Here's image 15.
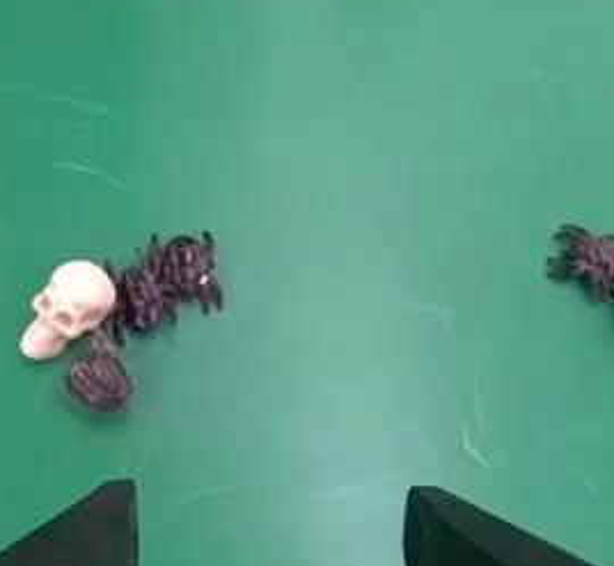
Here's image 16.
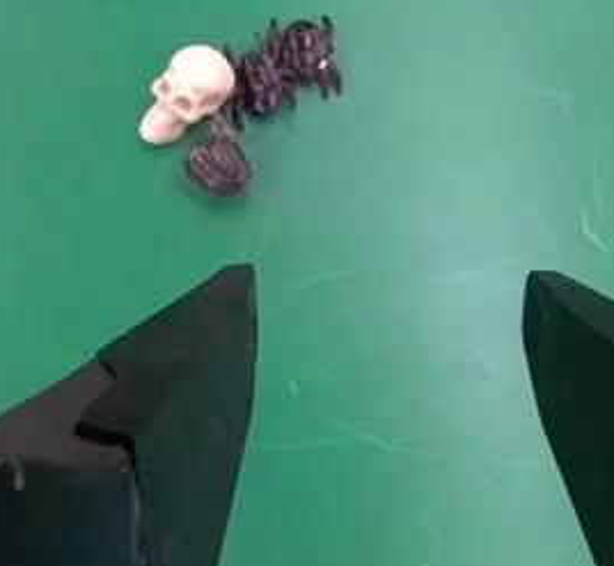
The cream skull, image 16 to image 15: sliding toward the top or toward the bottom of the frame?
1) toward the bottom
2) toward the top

1

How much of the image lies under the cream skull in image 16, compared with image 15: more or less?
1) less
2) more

2

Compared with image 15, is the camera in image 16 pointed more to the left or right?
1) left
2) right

1

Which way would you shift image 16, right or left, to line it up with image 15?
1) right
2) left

2

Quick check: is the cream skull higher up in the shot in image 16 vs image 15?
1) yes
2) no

1

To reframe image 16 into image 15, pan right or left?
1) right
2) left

1

